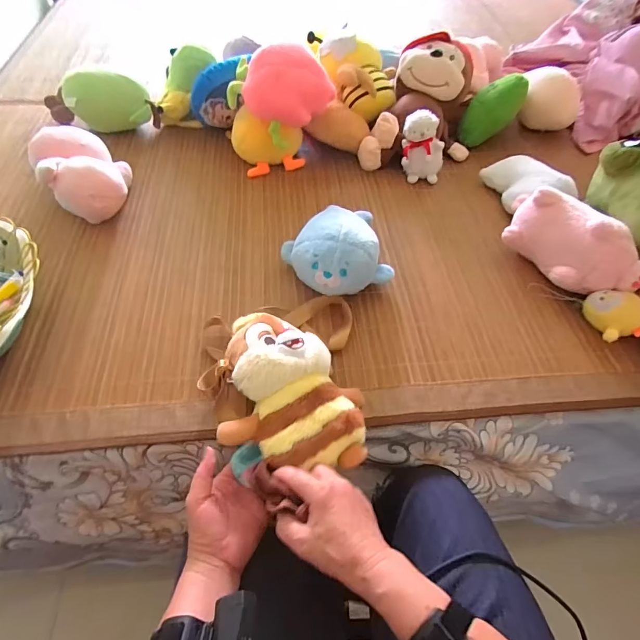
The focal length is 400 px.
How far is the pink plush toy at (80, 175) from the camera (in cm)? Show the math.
Edge pixels: (36, 133), (120, 210)
Real size ~ 21.2 cm
Size in pixels = sqrt((120 - 36)**2 + (210 - 133)**2) = 114 px
Distance = focal length * real size / size in pixels = 400 * 21.2 / 114 = 74.4 cm
